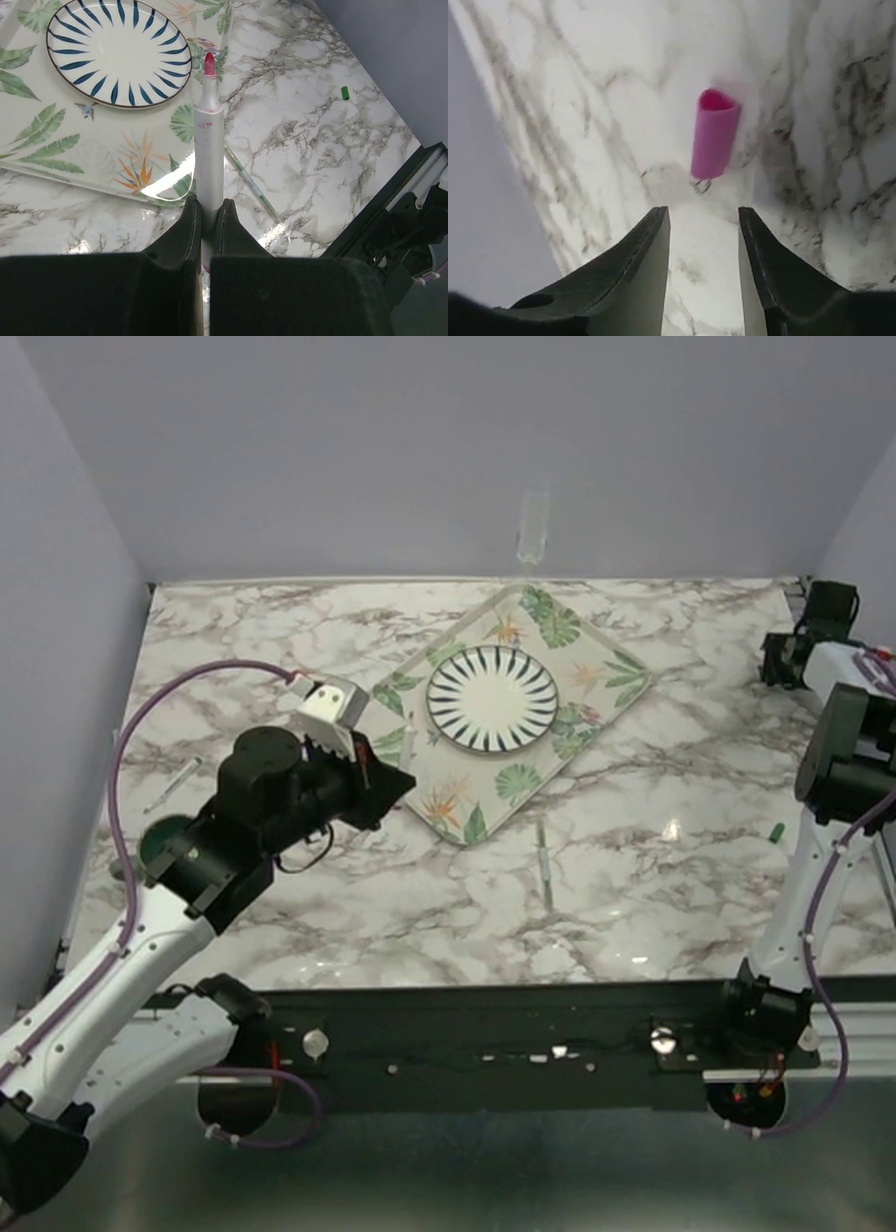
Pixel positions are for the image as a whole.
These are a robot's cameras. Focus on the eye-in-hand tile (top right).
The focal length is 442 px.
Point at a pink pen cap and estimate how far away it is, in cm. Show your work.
Pixel: (714, 132)
Edges: (694, 133), (734, 138)
Size in the image = √((734 - 694)² + (138 - 133)²) = 40 px
True size ≈ 1.3 cm
Depth = focal length × true size / size in the image = 442 × 1.3 / 40 = 14.4 cm
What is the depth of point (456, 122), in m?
0.271
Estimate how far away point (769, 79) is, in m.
0.126
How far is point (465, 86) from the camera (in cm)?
26.8
